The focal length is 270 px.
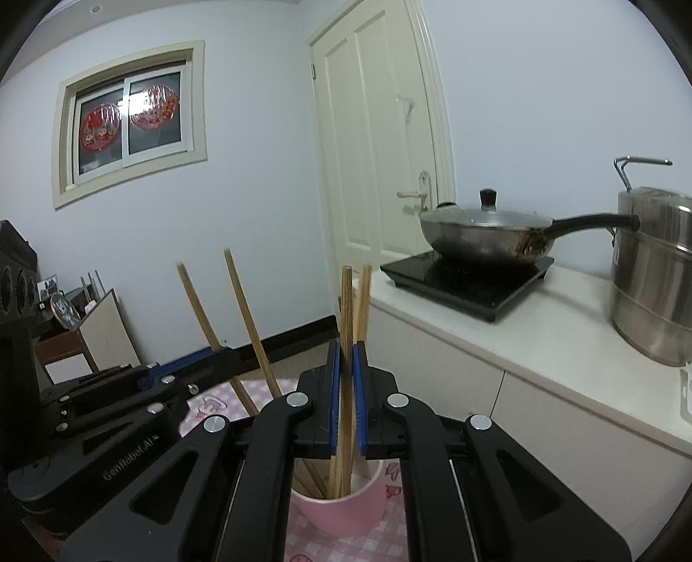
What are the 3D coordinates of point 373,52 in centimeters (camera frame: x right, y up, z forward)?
(12.8, 101.9, 86.3)

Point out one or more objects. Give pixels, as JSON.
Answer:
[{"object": "cup", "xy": [341, 515]}, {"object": "leaning chopstick", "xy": [194, 298]}]

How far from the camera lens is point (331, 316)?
1.870 meters

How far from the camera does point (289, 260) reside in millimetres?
1633

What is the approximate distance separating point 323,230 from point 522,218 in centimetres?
136.8

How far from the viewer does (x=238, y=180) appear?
1.355 m

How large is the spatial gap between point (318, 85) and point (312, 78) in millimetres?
108

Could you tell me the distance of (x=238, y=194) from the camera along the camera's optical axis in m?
1.377

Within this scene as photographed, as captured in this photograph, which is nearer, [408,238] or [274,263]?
[408,238]

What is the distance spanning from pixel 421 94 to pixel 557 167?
543mm

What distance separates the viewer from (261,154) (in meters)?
1.375

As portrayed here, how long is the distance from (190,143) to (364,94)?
3.279 ft

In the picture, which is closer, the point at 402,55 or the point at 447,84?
the point at 447,84

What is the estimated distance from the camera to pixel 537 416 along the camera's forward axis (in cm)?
24.8

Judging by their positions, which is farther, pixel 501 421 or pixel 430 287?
pixel 430 287

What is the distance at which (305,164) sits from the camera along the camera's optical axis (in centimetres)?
152.3

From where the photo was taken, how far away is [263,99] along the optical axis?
1.277 metres

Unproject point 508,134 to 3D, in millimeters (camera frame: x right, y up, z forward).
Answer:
(467, 419, 572)
